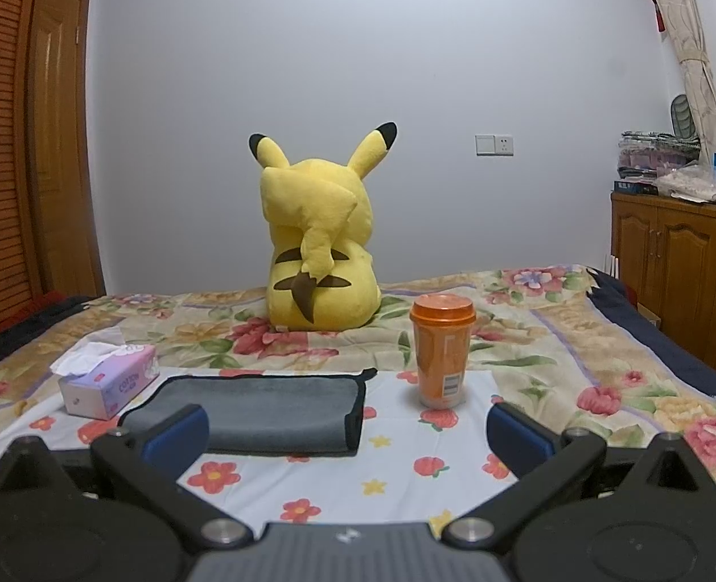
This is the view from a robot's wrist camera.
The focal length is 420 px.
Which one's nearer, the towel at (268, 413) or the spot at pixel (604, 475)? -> For the towel at (268, 413) versus the spot at pixel (604, 475), closer to the camera is the spot at pixel (604, 475).
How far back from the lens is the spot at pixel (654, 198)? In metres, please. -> From the viewpoint of this photo, the spot at pixel (654, 198) is 1.345 metres away.
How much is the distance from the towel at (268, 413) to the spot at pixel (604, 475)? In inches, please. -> The segment joining the towel at (268, 413) and the spot at pixel (604, 475) has a length of 18.6 inches.
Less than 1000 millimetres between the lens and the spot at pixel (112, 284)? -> No
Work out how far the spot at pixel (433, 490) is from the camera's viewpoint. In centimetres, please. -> In camera coordinates, the spot at pixel (433, 490) has a depth of 36.9 centimetres.
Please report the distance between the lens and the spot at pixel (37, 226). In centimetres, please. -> The spot at pixel (37, 226) lies at roughly 90.9 centimetres from the camera.
